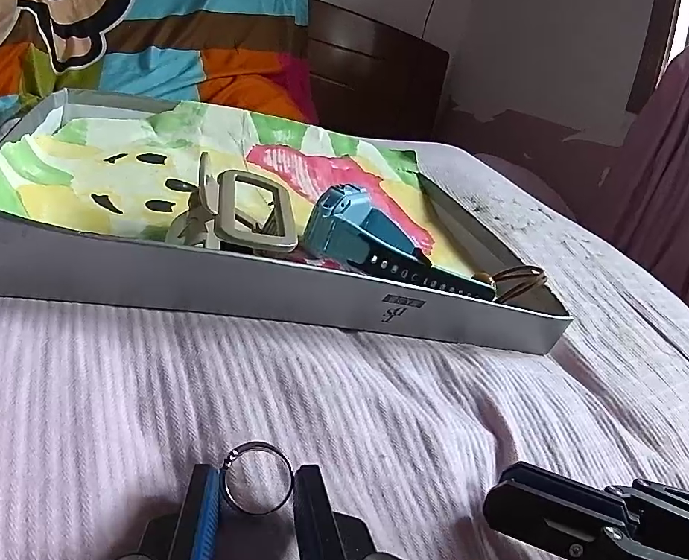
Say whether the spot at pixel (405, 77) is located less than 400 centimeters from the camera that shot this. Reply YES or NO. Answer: YES
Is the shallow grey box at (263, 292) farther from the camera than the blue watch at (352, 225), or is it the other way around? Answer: the blue watch
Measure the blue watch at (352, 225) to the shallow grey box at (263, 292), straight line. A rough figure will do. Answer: roughly 7 centimeters
